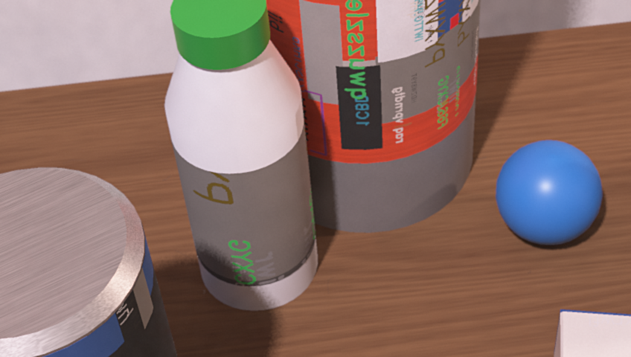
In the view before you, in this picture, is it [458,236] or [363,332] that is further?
[458,236]

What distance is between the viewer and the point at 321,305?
1.439 ft

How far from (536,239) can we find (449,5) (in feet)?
0.328

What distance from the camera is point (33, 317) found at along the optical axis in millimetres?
290

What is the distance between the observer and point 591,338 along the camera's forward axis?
1.271ft

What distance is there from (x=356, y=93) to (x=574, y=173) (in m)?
0.087

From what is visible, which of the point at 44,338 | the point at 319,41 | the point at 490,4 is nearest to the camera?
the point at 44,338

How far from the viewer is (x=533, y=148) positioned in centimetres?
43.5

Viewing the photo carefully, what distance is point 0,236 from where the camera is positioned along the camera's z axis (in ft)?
1.015

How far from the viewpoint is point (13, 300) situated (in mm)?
294

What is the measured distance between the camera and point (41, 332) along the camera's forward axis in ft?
0.943

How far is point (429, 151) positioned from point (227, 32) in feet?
0.377

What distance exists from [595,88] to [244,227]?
19.0 centimetres

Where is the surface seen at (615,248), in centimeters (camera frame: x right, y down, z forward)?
(11.6, 2.7, 44.8)

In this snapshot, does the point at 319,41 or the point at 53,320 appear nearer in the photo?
the point at 53,320

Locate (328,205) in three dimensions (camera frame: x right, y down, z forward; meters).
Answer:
(0.005, 0.011, 0.454)

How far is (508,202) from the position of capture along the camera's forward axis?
0.433m
